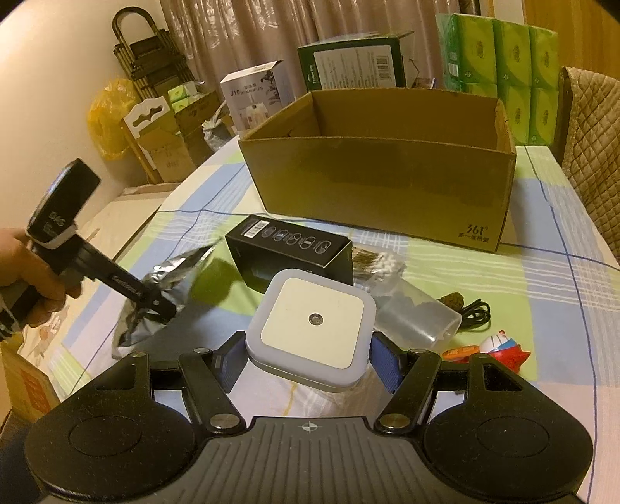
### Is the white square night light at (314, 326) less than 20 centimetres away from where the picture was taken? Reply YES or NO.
YES

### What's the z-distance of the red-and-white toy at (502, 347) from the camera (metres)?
0.180 metres

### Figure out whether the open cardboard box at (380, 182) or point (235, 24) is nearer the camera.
the open cardboard box at (380, 182)

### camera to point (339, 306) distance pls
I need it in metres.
0.126 metres

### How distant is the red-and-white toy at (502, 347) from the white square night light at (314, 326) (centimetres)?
16.2 centimetres

